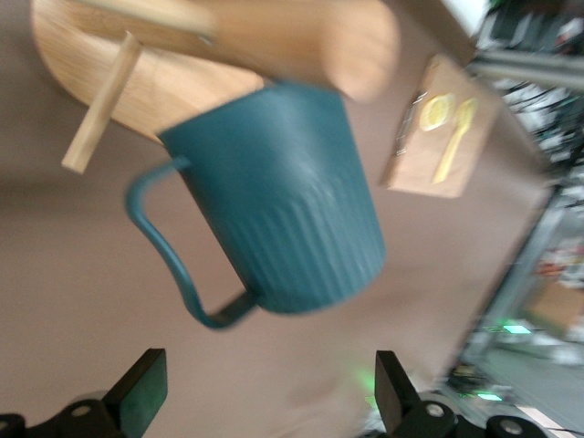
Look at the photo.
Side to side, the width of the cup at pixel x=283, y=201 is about 9.6 centimeters.
